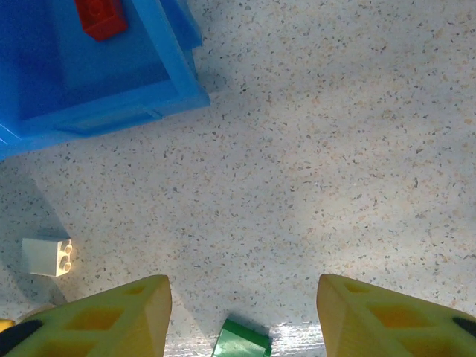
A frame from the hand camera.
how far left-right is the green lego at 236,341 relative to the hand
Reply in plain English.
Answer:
Probably 0.003 m left.
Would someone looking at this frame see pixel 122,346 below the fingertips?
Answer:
Yes.
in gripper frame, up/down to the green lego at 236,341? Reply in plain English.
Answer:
Around 0.141 m down, I think.
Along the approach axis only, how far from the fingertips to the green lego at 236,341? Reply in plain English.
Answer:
0.080 m from the fingertips.
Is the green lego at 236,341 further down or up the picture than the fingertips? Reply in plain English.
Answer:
In the picture, the green lego at 236,341 appears further down.
